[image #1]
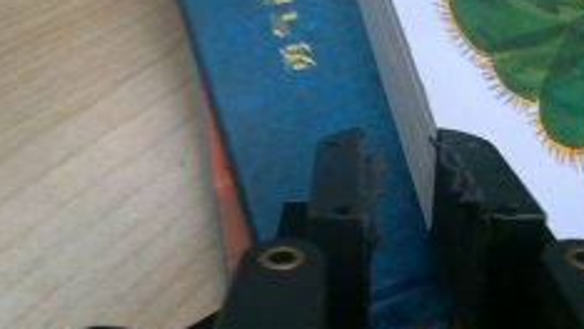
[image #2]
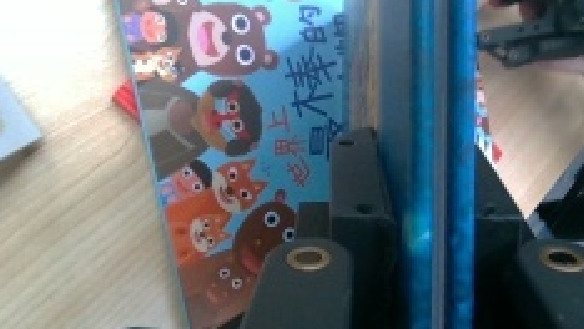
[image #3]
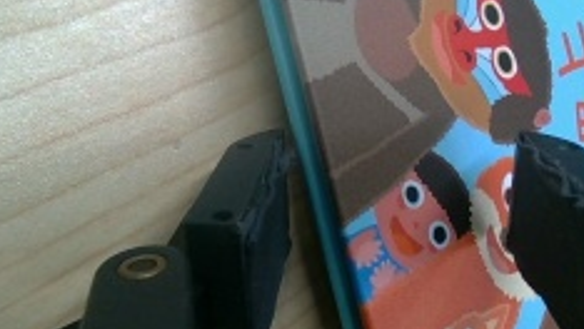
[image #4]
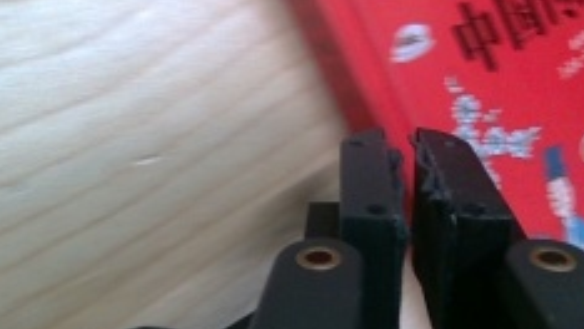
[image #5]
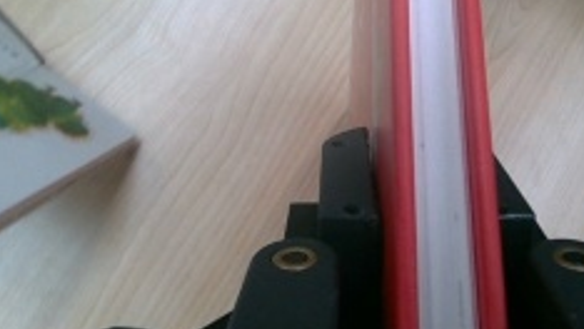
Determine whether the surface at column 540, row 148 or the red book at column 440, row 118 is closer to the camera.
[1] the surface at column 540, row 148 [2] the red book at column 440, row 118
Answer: 2
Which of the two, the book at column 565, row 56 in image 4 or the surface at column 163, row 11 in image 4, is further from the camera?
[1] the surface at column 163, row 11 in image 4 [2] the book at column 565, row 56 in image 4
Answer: 2
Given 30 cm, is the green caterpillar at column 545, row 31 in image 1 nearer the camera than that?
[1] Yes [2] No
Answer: 1
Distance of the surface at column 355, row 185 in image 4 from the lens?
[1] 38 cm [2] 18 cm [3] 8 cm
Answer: 3
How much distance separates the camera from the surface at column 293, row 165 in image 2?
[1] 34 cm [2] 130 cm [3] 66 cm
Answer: 1
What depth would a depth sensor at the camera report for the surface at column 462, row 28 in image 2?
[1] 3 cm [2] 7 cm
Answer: 2
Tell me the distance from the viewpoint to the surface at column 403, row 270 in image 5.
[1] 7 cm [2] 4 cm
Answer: 1
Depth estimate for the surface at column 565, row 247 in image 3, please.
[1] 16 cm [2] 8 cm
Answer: 2
